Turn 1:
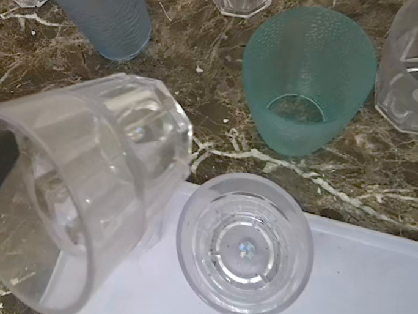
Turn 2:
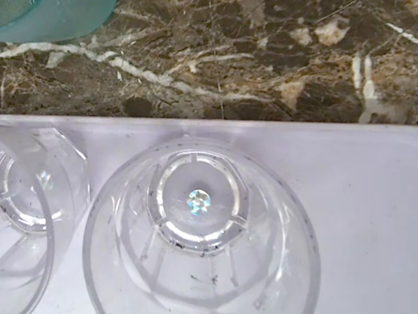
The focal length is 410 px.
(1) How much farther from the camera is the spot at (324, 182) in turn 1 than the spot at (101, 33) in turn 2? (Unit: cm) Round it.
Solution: 15 cm
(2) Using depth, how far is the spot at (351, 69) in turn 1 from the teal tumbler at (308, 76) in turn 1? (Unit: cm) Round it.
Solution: About 7 cm
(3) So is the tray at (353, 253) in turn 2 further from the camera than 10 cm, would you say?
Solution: Yes
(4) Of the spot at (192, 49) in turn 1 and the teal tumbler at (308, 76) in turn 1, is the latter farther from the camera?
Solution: No
